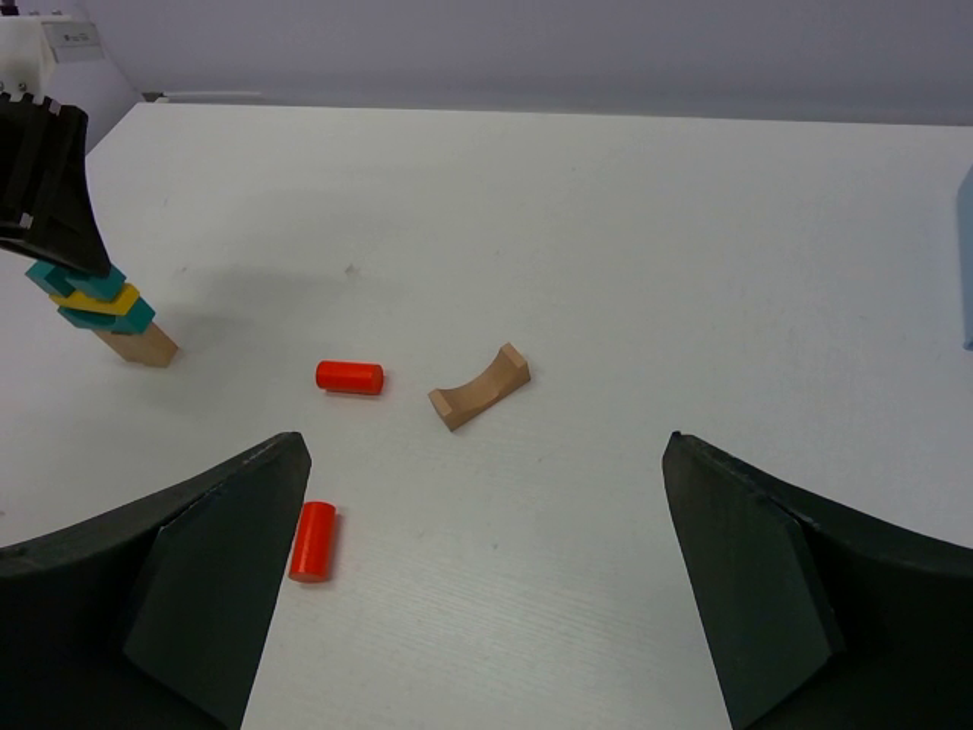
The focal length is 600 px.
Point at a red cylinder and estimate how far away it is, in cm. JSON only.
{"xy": [320, 516], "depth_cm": 40.8}
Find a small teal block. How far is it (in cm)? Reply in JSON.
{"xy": [107, 288], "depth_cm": 46.9}
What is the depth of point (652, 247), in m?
0.518
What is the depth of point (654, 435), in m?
0.418
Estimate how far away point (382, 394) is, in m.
0.482
